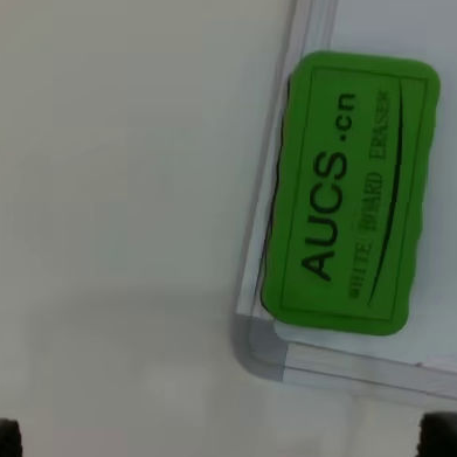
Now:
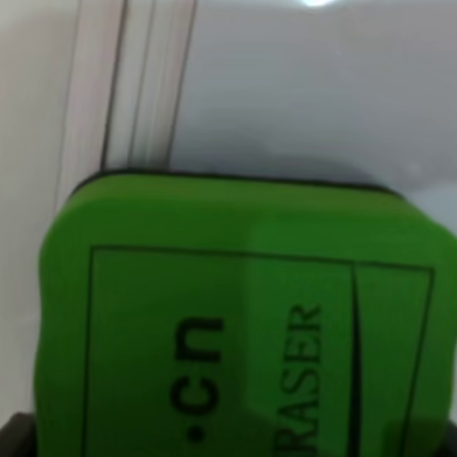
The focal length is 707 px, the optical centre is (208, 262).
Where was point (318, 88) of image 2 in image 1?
[390, 9]
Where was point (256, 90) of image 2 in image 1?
[365, 9]
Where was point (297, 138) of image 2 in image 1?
[382, 28]
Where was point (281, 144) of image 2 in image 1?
[375, 30]
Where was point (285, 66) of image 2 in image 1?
[377, 0]
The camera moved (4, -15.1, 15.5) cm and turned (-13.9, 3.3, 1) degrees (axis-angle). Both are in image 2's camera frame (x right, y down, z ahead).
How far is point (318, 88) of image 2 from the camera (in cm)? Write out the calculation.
Match in image 1: (390, 9)
Lens distortion: small
With the camera's turn undone = (390, 9) rotated by (13.9, -3.3, -1) degrees = (361, -205)
Shift in y = -205 − 88 = -293 px
Pixels from centre = -205 − 262 = -467 px
Depth = (focal length × move down − pixels from centre × move ahead) ÷ shift = (707 × (-15.1) − (-467) × 15.5) ÷ (-293) = (-10675.7 − (-7238.5)) ÷ (-293) = -3437.2 ÷ (-293) = 11.7 cm
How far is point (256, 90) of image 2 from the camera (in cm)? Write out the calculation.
Match in image 1: (365, 9)
Lens distortion: small
With the camera's turn undone = (365, 9) rotated by (13.9, -3.3, -1) degrees = (333, -206)
Shift in y = -206 − 90 = -296 px
Pixels from centre = -206 − 262 = -468 px
Depth = (focal length × move down − pixels from centre × move ahead) ÷ shift = (707 × (-15.1) − (-468) × 15.5) ÷ (-296) = (-10675.7 − (-7254)) ÷ (-296) = -3421.7 ÷ (-296) = 11.6 cm
